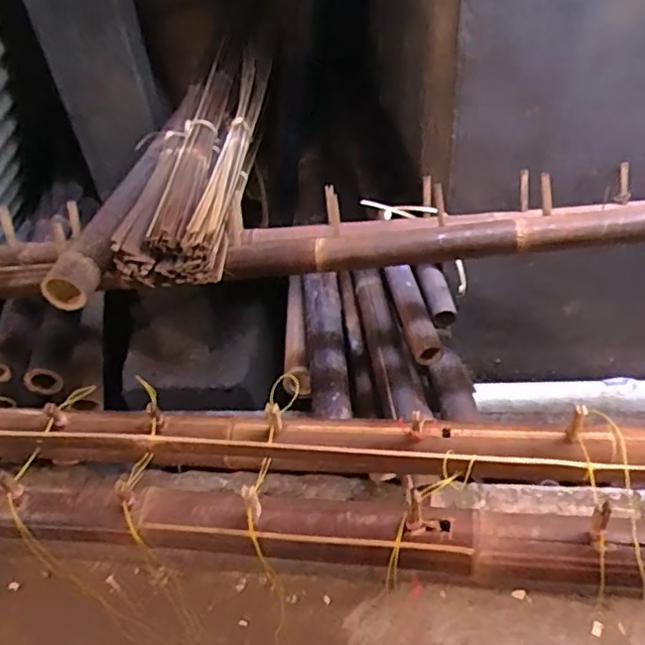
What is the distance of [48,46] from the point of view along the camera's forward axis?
4.939ft

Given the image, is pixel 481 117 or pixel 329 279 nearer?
pixel 481 117

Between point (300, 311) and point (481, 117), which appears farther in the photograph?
point (300, 311)

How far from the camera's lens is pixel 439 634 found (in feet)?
4.616

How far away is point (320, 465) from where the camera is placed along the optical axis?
75.1 centimetres

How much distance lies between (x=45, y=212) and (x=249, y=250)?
1.175 metres

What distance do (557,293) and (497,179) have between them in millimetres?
424

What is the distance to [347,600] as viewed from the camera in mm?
1479

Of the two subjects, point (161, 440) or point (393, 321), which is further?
point (393, 321)

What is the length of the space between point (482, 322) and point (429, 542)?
108.6cm

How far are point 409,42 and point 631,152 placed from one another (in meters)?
0.601

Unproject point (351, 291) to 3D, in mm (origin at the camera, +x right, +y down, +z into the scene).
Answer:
(77, -82, 1579)

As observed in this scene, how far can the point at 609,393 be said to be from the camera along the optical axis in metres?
1.574

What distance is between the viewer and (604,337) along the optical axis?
1.610m

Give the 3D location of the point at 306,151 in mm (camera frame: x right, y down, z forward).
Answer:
(-56, -585, 2048)

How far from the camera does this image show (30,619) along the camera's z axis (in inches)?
58.48

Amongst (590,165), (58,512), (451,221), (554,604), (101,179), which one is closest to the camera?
(58,512)

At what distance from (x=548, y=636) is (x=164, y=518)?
109.5 centimetres

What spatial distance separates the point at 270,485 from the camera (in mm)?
1389

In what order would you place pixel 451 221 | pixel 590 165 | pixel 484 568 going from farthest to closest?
pixel 590 165 → pixel 451 221 → pixel 484 568

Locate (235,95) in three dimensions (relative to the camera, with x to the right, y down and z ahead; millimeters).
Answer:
(-224, -585, 1545)

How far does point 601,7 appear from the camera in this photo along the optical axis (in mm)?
1066

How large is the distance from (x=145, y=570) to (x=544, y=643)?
98.8cm
